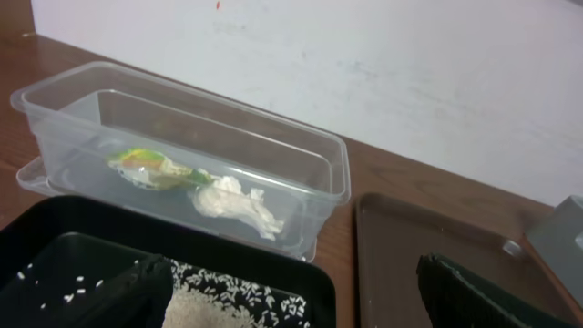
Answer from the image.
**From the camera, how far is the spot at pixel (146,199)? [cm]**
Roughly 31.0 centimeters from the viewpoint.

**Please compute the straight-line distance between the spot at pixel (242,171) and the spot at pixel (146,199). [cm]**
That's roughly 11.8 centimeters.

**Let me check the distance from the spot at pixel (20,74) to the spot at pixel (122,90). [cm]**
Looks like 23.1 centimeters.

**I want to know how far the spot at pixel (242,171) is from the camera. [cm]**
Depth: 27.3 centimeters.

